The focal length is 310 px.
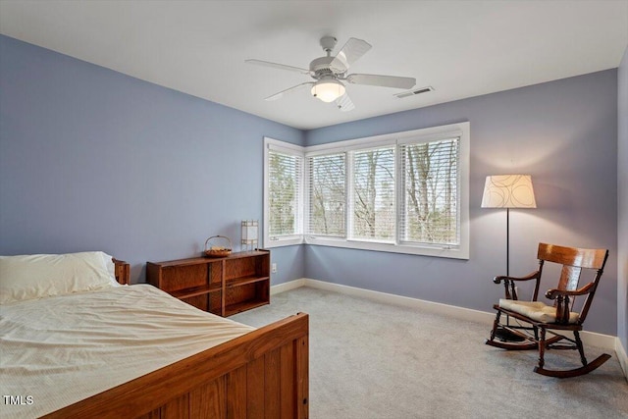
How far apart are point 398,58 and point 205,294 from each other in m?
3.28

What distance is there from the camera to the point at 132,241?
3.17 meters

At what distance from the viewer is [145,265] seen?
3.26 meters

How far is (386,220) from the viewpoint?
14.1ft

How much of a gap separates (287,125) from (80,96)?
2.68 meters

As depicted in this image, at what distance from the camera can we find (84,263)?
8.15 ft

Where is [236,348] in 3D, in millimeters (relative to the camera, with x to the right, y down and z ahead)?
(-292, 529, 1183)

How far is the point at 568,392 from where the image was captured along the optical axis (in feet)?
7.08

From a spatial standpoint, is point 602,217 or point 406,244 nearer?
point 602,217

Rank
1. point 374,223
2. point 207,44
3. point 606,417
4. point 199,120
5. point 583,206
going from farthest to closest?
point 374,223 > point 199,120 > point 583,206 > point 207,44 > point 606,417

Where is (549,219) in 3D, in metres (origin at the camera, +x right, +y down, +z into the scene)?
(2.37, 0.10, 3.14)

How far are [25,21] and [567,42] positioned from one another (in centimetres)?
405

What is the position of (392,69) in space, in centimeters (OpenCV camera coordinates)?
(74, -132, 292)

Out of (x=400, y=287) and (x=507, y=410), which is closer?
(x=507, y=410)

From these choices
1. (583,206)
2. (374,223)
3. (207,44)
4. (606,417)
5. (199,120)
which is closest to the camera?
(606,417)

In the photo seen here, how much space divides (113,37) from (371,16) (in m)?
1.98

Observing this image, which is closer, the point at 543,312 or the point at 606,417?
the point at 606,417

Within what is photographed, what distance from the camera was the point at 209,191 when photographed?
3855mm

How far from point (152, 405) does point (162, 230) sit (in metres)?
2.77

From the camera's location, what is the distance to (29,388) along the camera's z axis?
109cm

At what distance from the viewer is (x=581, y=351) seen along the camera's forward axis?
240 cm

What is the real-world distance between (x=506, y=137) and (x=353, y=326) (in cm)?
262

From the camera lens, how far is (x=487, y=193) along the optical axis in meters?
3.09
